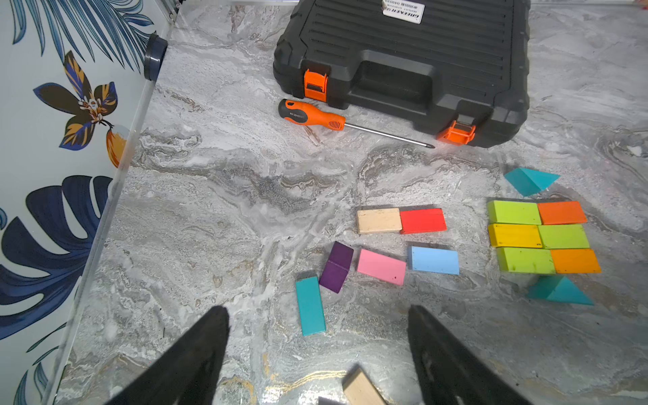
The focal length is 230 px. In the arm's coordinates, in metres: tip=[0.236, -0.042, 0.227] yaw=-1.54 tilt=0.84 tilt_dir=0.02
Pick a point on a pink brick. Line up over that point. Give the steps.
Pink brick: at (379, 266)
Where the gripper would land: (318, 296)
Offset right in the picture ≈ 0.080 m
Offset up in the picture ≈ 0.034 m
Picture right, in the arm's axes = (cos(yaw), sin(yaw)) = (cos(-1.54), sin(-1.54)) = (0.031, -1.000)
Picture up, in the arm's axes = (-sin(yaw), cos(yaw)) = (1.000, 0.031)
Move = offset right × picture right + offset up × picture up = 0.080 × (0.031, -1.000) + 0.034 × (1.000, 0.031) = (0.036, -0.079) m
New position = tip + move = (0.236, -0.042) + (0.036, -0.079) = (0.272, -0.121) m
Distance to move = √(0.036² + (-0.079)²) = 0.087 m
Lined up already (within 0.02 m)? 0.087 ≥ 0.02, so no
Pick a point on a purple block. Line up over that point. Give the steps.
Purple block: at (334, 276)
Where the gripper would land: (318, 296)
Offset right in the picture ≈ 0.021 m
Offset up in the picture ≈ 0.022 m
Picture right, in the arm's axes = (cos(yaw), sin(yaw)) = (cos(-1.54), sin(-1.54)) = (0.031, -1.000)
Picture up, in the arm's axes = (-sin(yaw), cos(yaw)) = (1.000, 0.031)
Move = offset right × picture right + offset up × picture up = 0.021 × (0.031, -1.000) + 0.022 × (1.000, 0.031) = (0.023, -0.020) m
New position = tip + move = (0.236, -0.042) + (0.023, -0.020) = (0.259, -0.062) m
Distance to move = √(0.023² + (-0.020)²) = 0.030 m
Lined up already (within 0.02 m)? 0.030 ≥ 0.02, so no
